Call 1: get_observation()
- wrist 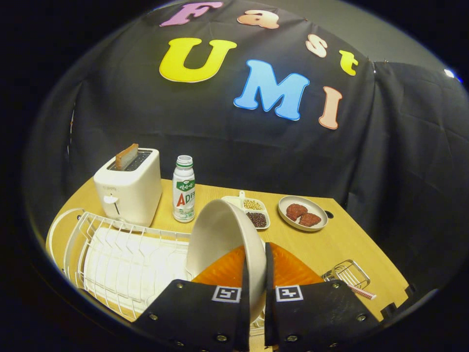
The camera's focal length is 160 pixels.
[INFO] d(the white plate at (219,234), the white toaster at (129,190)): 21.4 cm.
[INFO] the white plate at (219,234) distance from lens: 20.0 cm.
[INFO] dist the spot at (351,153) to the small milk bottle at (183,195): 106.3 cm.
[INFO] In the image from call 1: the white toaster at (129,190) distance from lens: 27.1 cm.
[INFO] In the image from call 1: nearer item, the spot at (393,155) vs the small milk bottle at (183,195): The small milk bottle at (183,195).
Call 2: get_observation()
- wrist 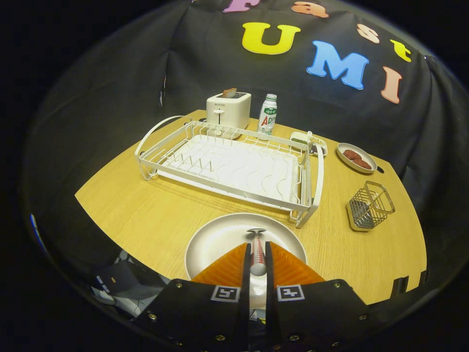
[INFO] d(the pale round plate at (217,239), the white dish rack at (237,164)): 25.7 cm.
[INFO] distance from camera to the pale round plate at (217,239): 27.1 cm.
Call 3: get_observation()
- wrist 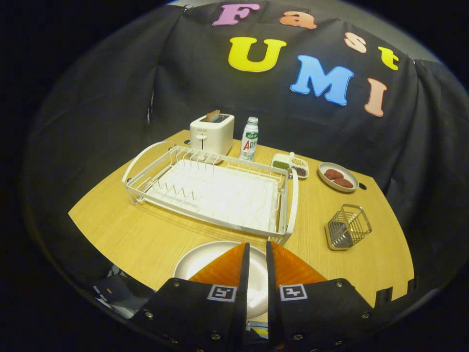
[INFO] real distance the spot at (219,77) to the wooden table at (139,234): 95.4 cm.
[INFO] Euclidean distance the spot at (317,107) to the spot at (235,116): 48.7 cm.
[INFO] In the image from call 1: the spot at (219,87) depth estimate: 60.7 cm.
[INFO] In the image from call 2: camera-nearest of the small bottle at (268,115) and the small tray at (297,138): The small bottle.
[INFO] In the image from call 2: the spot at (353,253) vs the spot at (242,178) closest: The spot at (353,253).
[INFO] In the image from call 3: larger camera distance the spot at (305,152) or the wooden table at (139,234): The spot at (305,152).
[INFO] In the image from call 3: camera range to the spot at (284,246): 33.5 cm.
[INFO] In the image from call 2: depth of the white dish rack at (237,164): 45.7 cm.
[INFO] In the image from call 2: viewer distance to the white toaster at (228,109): 47.4 cm.
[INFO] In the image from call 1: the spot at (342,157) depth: 87.4 cm.
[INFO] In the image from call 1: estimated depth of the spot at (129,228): 29.9 cm.
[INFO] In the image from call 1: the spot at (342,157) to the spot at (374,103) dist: 57.3 cm.
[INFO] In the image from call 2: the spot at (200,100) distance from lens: 91.6 cm.
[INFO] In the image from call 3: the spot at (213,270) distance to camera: 9.0 cm.
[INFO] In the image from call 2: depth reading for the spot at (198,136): 56.8 cm.
